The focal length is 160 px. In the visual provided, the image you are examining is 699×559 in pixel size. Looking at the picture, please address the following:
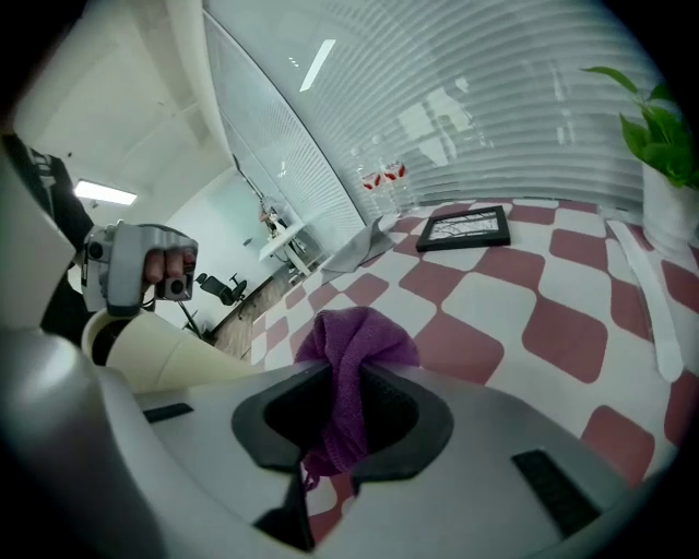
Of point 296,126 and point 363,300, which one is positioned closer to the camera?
point 363,300

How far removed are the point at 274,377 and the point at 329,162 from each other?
0.809 metres

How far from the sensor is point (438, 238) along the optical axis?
0.865 feet

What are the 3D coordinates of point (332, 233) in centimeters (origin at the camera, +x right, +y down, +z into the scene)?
(-11.1, -32.7, 123.8)

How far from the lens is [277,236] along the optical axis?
7.029 ft

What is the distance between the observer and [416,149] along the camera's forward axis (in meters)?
0.357

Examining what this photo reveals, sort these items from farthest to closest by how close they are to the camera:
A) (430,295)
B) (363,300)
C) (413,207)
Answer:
(413,207)
(363,300)
(430,295)

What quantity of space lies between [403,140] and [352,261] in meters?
0.367

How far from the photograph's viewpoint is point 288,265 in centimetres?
279.4

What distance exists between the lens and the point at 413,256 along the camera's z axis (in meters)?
0.288

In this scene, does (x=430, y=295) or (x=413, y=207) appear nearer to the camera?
(x=430, y=295)

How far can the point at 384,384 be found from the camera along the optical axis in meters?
0.072

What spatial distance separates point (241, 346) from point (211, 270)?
5.893 feet

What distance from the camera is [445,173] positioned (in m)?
0.349

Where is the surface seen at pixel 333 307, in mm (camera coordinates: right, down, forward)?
(-25, 59, 300)

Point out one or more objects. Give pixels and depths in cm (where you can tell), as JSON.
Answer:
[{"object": "potted green plant", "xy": [662, 152]}, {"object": "purple cloth", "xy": [353, 351], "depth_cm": 9.7}, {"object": "container", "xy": [164, 353]}]

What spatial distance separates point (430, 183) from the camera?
0.404 meters

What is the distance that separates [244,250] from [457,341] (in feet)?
11.406
